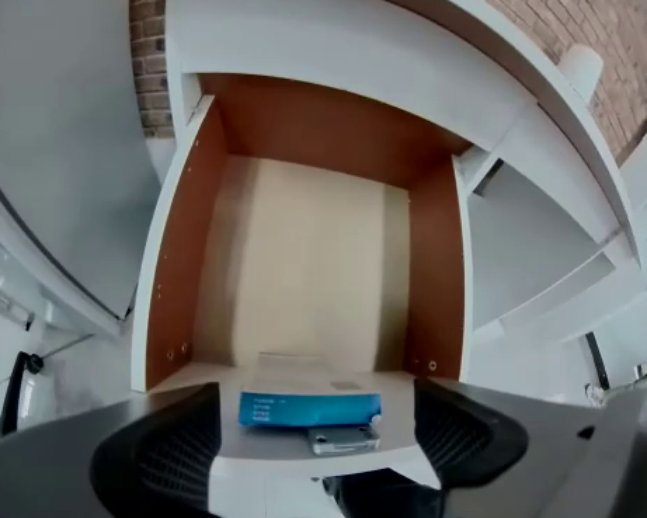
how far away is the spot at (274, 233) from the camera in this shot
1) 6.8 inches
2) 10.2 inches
2
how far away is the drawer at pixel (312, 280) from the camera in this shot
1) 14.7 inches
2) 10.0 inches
2
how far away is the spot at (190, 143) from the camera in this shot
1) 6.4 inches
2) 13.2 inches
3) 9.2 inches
1
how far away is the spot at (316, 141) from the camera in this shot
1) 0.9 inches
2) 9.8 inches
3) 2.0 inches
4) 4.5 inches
2
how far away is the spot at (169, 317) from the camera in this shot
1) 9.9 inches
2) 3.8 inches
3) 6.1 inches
3
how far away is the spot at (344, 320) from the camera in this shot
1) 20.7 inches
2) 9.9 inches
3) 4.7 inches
2
